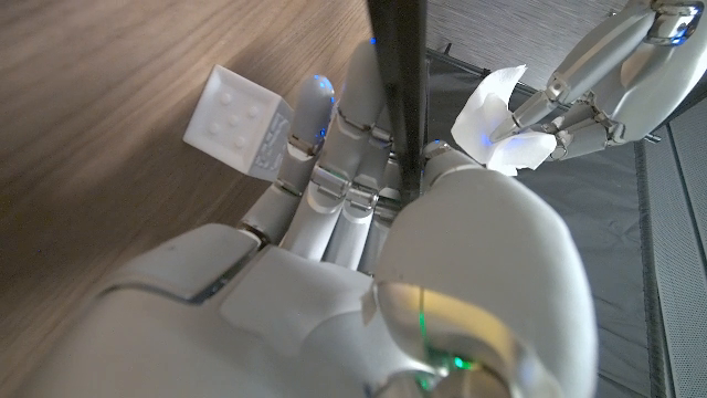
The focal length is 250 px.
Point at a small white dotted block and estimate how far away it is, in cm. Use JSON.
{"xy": [241, 117], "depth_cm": 16.5}
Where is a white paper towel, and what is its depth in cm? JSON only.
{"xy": [521, 150], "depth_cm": 25.6}
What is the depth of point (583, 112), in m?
0.236
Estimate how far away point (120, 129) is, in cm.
13.0
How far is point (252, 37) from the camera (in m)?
0.185
